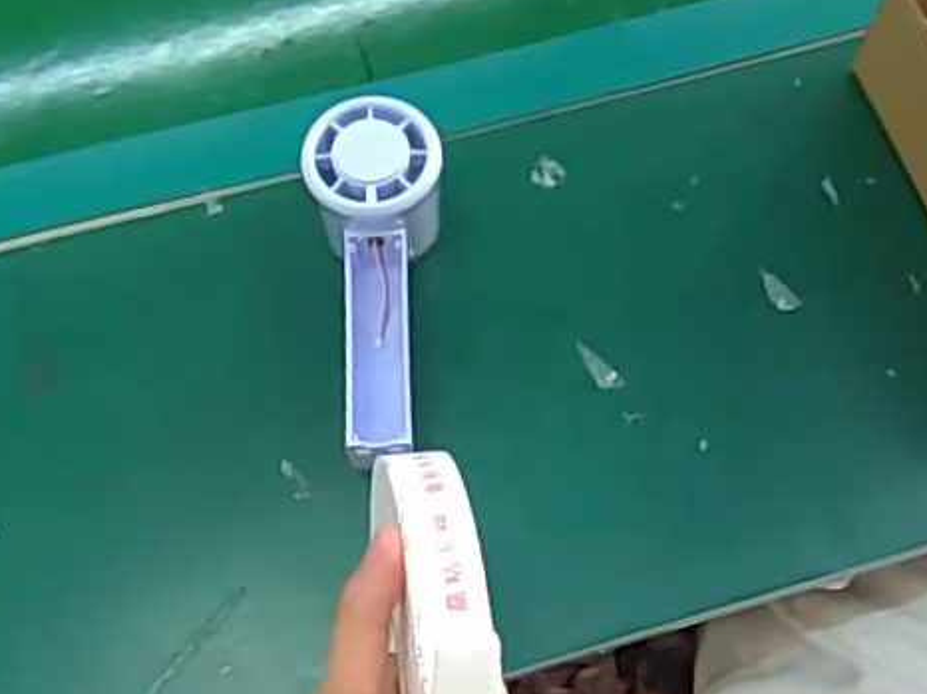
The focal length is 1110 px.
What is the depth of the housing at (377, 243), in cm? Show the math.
Edge pixels: (356, 97), (412, 447)
Actual size ≈ 15.0 cm
Size in pixels = √((412 − 356)² + (447 − 97)²) = 354 px
Distance from the camera = focal length × actual size ÷ size in pixels = 1110 × 15.0 ÷ 354 = 47.0 cm
